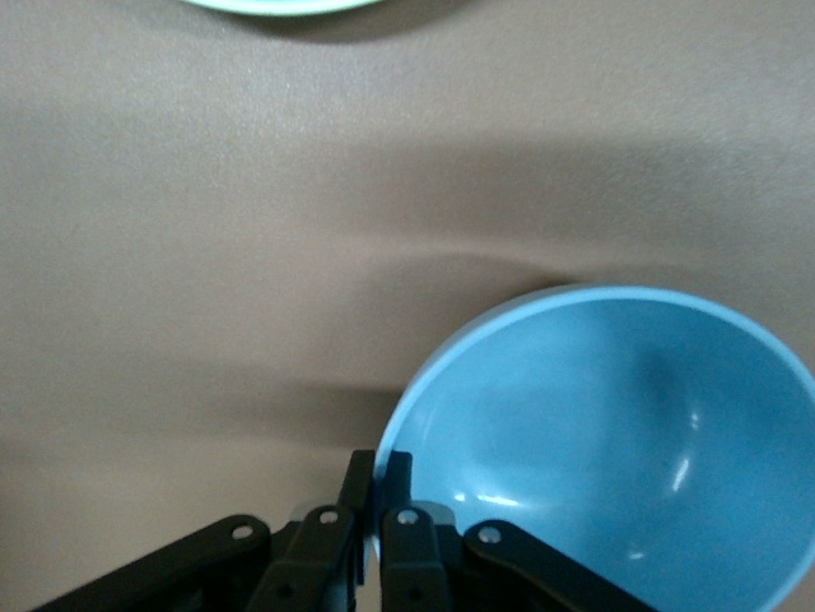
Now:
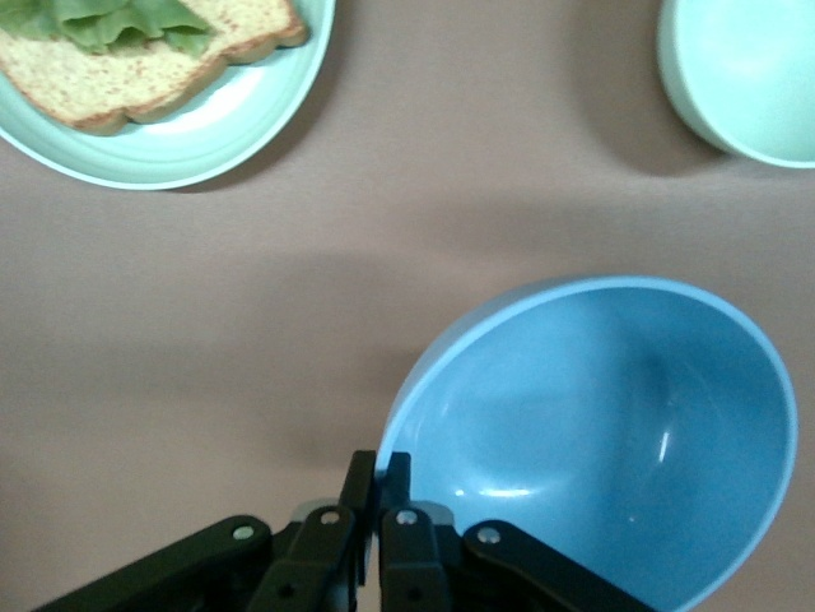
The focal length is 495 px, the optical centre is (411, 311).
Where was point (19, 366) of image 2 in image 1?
[48, 328]
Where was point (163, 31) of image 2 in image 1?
out of view
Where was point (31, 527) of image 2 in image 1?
[69, 553]
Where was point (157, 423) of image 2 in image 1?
[253, 426]
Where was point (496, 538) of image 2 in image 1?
on the gripper
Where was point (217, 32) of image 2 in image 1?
out of view
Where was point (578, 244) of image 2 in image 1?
out of view
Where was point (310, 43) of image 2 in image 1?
out of view
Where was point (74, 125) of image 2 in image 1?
out of view
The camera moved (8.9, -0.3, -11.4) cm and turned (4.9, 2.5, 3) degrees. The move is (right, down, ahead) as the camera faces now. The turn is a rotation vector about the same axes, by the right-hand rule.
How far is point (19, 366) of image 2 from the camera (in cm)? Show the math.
In image 1: (48, 328)
Lens distortion: small
Corrected for the turn = (48, 328) rotated by (-4.9, -2.5, -3) degrees = (13, 392)
Parallax in y = 392 - 366 = 26 px
Pixels from centre = 392 - 311 = 81 px
Depth = (focal length · move down - pixels from centre · move ahead) / parallax = (495 · (-0.3) - 81 · (-11.4)) / 26 = (-148.5 - (-923.4)) / 26 = 774.9 / 26 = 29.8 cm
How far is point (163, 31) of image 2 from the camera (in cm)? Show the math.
In image 1: out of view, so can't triangulate
Estimated depth ≈ 22.9 cm
